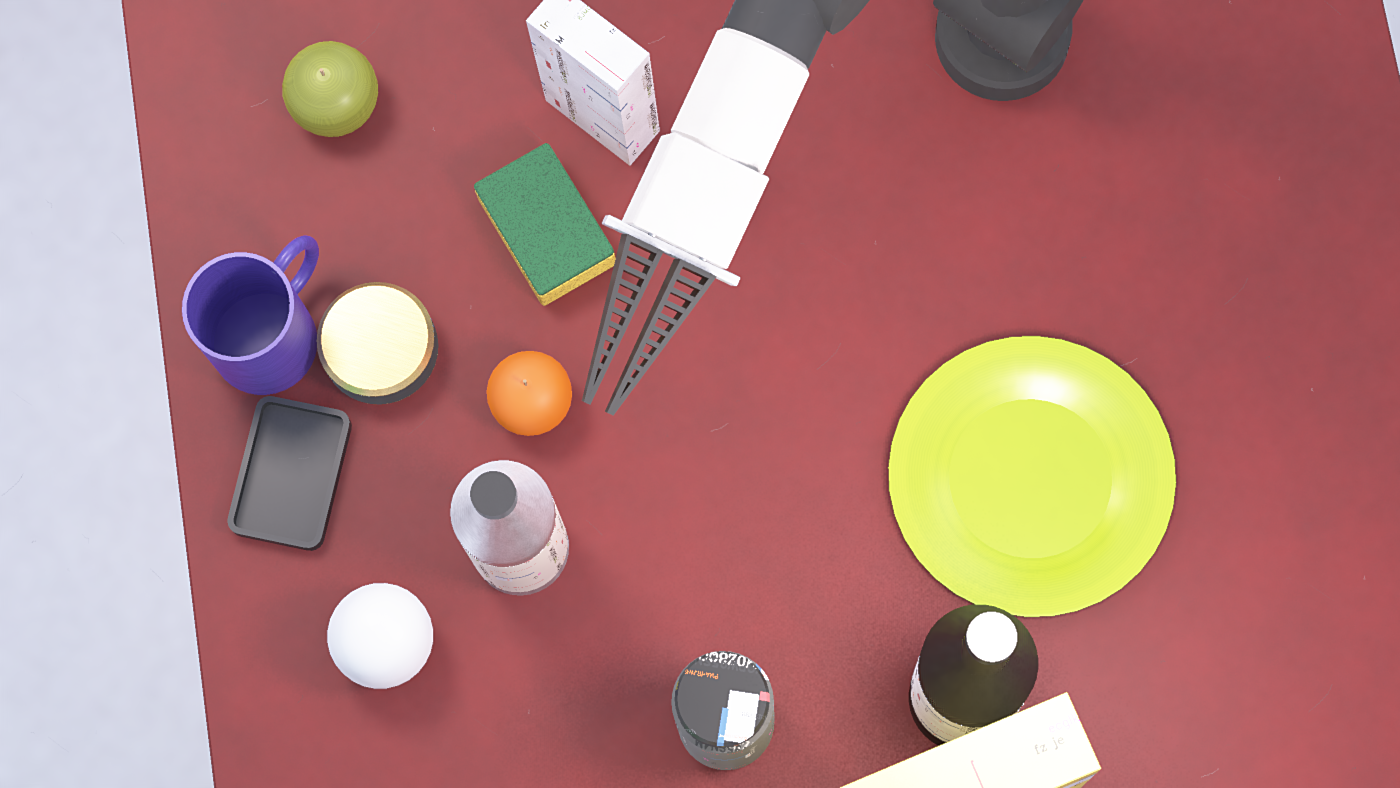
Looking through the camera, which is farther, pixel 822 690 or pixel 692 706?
pixel 822 690

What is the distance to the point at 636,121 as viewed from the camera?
2.067 meters

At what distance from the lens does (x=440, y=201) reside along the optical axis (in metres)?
2.134

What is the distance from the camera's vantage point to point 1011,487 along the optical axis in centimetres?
206.9

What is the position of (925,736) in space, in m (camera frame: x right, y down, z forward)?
(0.159, 0.242, 2.034)

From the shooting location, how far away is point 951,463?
2074 mm

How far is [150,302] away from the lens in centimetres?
311.1

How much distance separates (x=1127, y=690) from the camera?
2.038 metres

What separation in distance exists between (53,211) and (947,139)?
1339mm

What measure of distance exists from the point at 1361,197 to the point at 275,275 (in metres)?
0.792

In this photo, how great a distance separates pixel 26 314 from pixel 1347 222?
1.564 meters

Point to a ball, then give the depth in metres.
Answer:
(380, 635), 1.988 metres

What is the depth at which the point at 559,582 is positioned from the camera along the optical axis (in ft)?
6.781

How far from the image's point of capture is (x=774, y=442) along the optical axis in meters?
2.085

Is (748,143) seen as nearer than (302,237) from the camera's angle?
Yes

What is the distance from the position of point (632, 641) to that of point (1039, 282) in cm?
39.6

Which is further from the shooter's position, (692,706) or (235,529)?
(235,529)

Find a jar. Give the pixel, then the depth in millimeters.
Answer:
[724, 710], 1903 millimeters

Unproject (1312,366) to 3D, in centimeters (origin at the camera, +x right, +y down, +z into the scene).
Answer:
(44.3, -2.0, 208.7)
